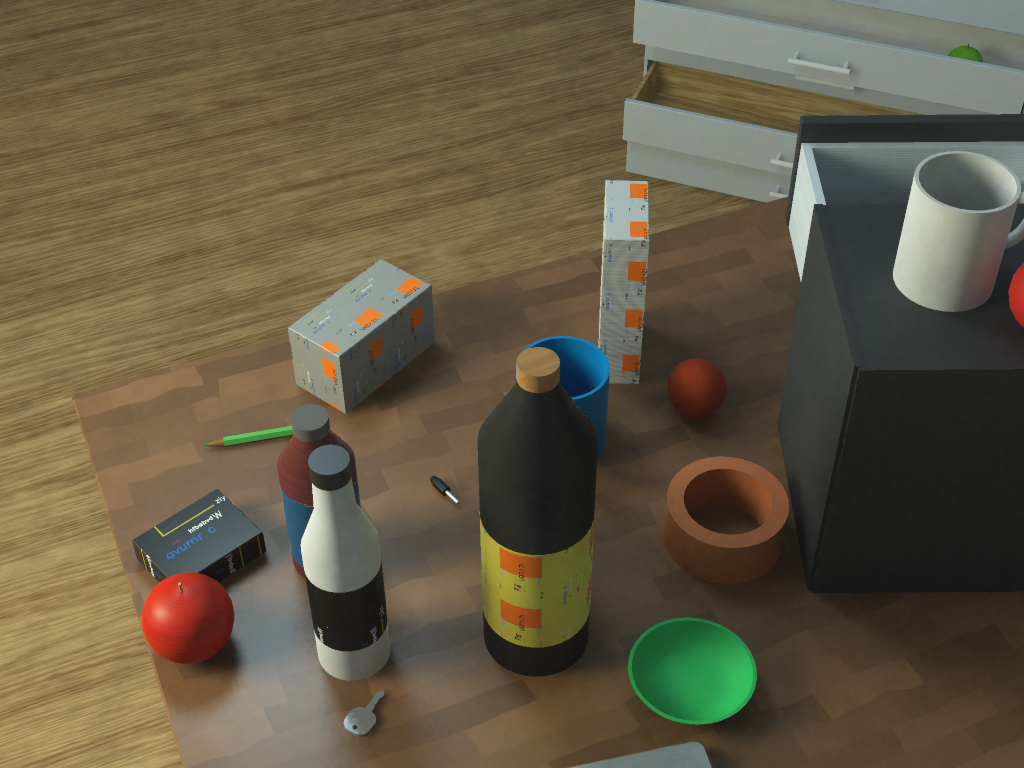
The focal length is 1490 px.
[request] Estimate depth: the key at pixel (363, 717).
[reply] It's roughly 1.19 m from the lens.
[request] Give an estimate of the distance between the bottle at pixel (537, 521) and the point at (770, 452).
[reply] Around 0.39 m.
[request] Camera-to-box at pixel (624, 277) range?
[reply] The box at pixel (624, 277) sits about 1.37 m away.
[request] Does the point at (883, 166) fall at a range of less than 3 m from the camera? Answer yes or no.
[reply] yes
[request] what depth is the point at (634, 300) at
[reply] 1.39 m from the camera.
